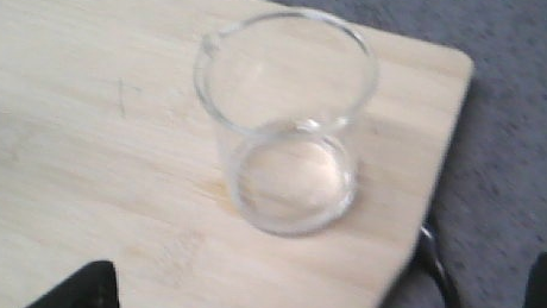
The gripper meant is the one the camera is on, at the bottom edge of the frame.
Horizontally, the cutting board located at <81, 159> is offset from the gripper to the left.
